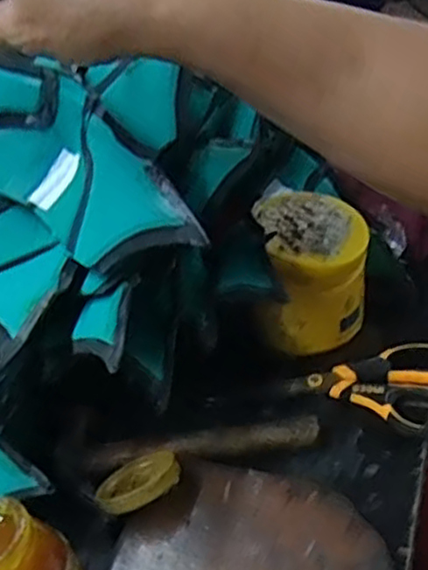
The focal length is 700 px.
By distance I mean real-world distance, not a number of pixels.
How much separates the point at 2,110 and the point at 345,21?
0.872 feet

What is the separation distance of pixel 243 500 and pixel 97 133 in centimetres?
25.2

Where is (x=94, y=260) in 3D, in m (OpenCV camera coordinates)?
(-0.071, -0.013, 0.446)

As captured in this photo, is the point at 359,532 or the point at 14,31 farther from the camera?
the point at 359,532

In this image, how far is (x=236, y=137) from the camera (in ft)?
1.525

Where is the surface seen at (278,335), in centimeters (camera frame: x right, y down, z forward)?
(5.2, 4.1, 55.9)

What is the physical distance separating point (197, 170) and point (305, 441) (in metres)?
0.195

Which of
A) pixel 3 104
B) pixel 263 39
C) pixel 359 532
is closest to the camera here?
pixel 263 39

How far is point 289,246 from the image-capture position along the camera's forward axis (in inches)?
20.32

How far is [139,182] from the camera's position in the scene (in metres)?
0.434

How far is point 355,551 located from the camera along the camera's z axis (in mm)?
400

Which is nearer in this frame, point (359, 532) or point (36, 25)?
point (36, 25)

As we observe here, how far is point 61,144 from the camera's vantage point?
52.0cm

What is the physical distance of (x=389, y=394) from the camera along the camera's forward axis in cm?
50.8

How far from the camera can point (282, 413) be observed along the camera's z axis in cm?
51.4

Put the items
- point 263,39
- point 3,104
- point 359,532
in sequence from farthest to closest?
1. point 3,104
2. point 359,532
3. point 263,39

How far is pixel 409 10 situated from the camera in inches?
49.72

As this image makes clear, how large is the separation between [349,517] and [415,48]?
0.875ft

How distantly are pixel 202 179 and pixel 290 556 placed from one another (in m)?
0.242

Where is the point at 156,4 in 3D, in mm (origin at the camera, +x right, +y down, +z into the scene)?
(-22, -117, 330)

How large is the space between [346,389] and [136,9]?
11.97 inches

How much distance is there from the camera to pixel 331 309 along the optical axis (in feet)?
1.749

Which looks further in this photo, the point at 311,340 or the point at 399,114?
the point at 311,340
